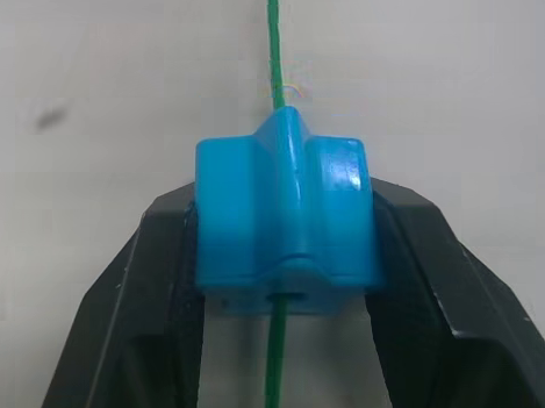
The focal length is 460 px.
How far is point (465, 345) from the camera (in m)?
0.059
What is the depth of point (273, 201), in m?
0.076
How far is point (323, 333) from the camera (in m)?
0.087
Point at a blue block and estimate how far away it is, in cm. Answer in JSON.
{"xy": [286, 226], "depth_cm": 7.2}
